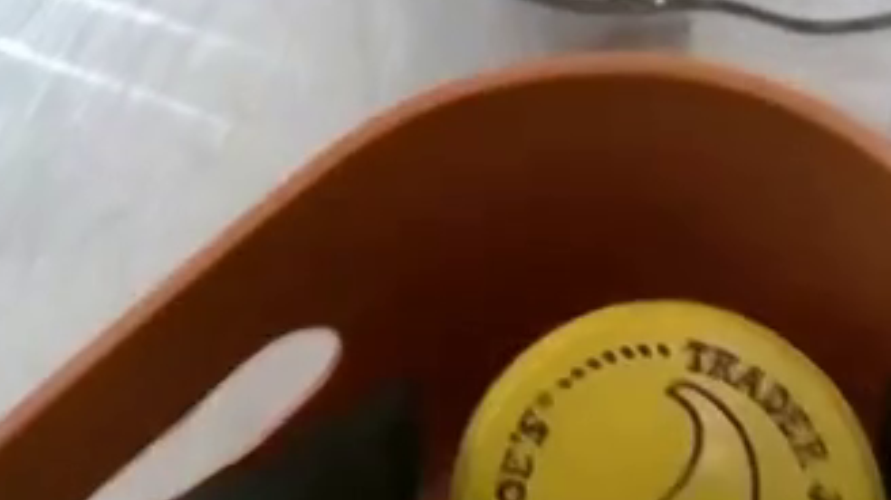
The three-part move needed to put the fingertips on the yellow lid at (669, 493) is 0.0 centimetres right, 0.1 centimetres down and 1.5 centimetres back.
